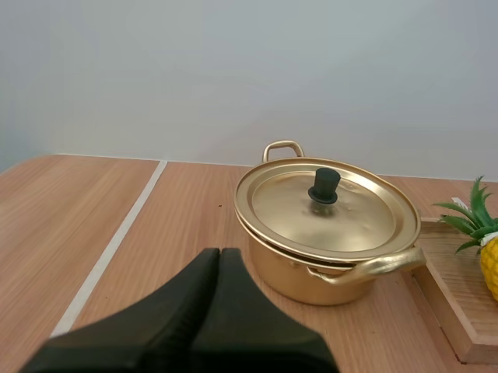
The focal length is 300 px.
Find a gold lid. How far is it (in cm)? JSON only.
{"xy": [372, 221], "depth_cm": 26.4}
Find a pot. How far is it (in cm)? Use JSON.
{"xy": [329, 227], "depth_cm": 25.2}
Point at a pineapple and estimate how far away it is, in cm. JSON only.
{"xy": [478, 224], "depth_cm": 30.3}
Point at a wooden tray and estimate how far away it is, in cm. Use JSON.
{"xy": [452, 284], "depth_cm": 28.9}
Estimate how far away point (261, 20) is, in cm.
38.4
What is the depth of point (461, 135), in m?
0.46
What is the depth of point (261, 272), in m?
0.28
